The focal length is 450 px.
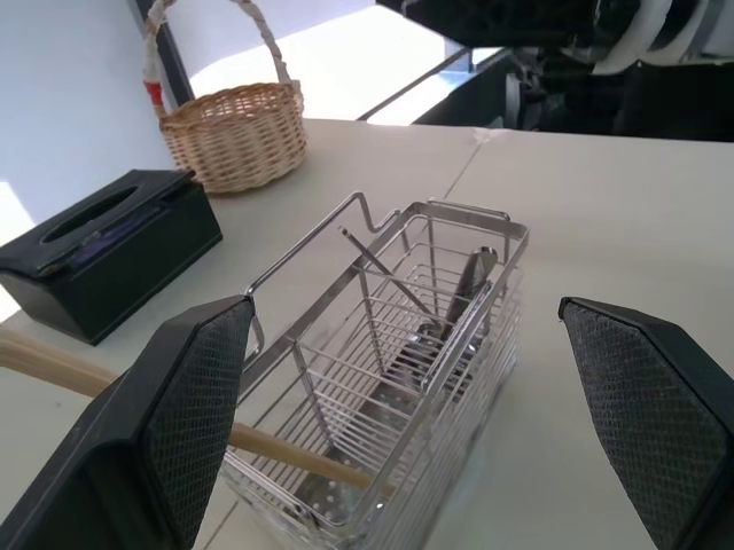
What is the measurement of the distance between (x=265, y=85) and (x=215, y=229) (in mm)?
292

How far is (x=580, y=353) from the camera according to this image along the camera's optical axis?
9.6 cm

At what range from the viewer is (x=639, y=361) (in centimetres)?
7.4

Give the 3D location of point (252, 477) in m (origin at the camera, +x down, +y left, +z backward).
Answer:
(0.071, 0.040, -0.160)

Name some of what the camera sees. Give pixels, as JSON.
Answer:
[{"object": "spoon", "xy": [460, 303]}]

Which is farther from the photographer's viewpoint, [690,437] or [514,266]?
[514,266]

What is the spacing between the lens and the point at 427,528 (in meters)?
0.269

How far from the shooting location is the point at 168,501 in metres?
0.062

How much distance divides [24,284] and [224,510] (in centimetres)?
30.1

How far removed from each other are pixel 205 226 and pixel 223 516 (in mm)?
336

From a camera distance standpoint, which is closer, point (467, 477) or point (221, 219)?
point (467, 477)

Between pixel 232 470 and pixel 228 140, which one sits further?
pixel 228 140

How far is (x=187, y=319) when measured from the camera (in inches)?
3.08

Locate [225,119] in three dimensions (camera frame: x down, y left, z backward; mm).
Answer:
(-203, 179, -578)

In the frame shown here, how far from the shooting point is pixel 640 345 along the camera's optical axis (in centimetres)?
7.3

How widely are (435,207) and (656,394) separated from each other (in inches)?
9.05

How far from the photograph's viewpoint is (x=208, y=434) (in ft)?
0.245

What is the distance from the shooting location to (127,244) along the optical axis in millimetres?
456
